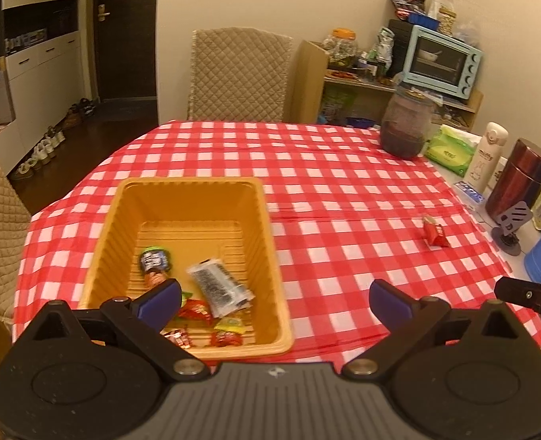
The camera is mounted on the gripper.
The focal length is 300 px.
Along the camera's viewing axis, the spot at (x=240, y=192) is 43.9 centimetres out.
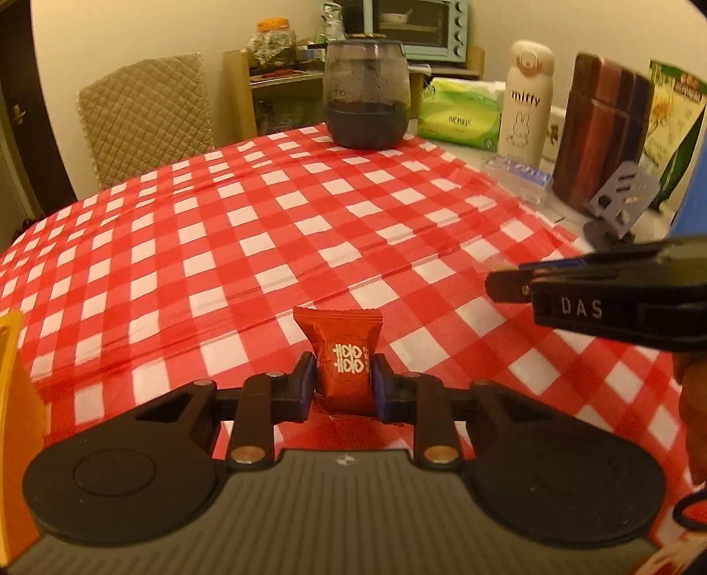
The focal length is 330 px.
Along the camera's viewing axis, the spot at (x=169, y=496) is 4.3 centimetres out.
